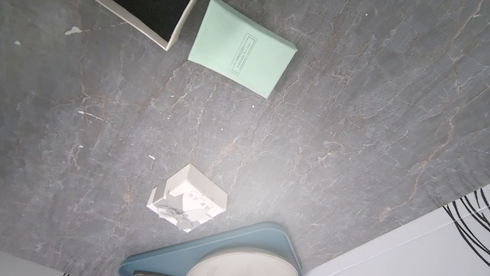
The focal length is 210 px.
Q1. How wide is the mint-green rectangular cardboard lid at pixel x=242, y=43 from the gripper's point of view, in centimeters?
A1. Approximately 4.9 cm.

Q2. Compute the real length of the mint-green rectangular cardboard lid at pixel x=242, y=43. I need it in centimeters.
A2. I'd say 7.8 cm.

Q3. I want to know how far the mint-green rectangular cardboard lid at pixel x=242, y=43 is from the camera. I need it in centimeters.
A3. Approximately 17.7 cm.

